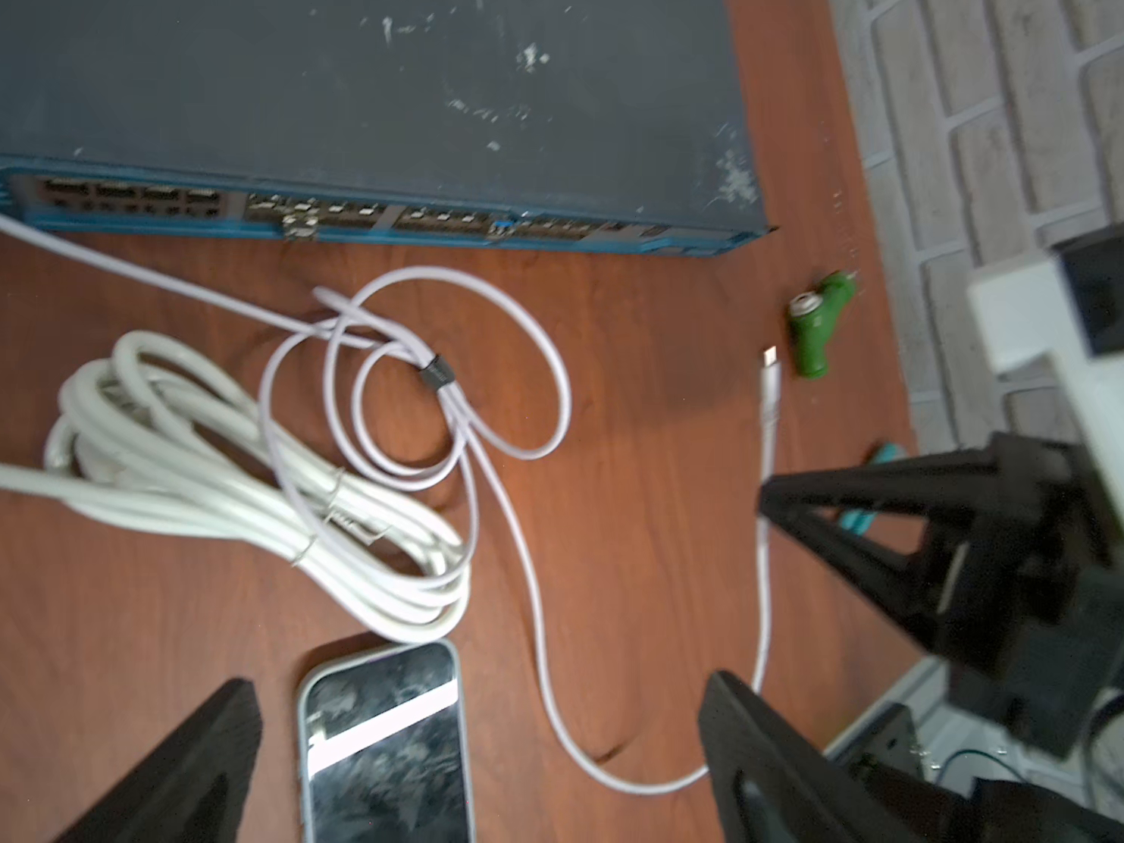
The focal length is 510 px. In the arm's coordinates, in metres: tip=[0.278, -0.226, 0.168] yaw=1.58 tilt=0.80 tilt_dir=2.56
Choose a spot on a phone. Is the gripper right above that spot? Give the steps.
Phone: pixel (383, 721)
Where the gripper would land: (326, 585)
Error right in the picture: about 0.031 m
Error up in the picture: about -0.059 m
Picture right, in the arm's axes = (cos(yaw), sin(yaw)) = (cos(1.58), sin(1.58)) = (-0.009, 1.000)
Picture up, in the arm's axes = (-sin(yaw), cos(yaw)) = (-1.000, -0.009)
Move = error right * picture right + error up * picture up = 0.031 * (-0.009, 1.000) + (-0.059) * (-1.000, -0.009) = (0.059, 0.032) m
New position = tip + move = (0.278, -0.226) + (0.059, 0.032) = (0.337, -0.194) m
Distance to move = sqrt(0.059^2 + 0.032^2) = 0.067 m
Lined up (within 0.02 m)? 0.067 >= 0.02, so no
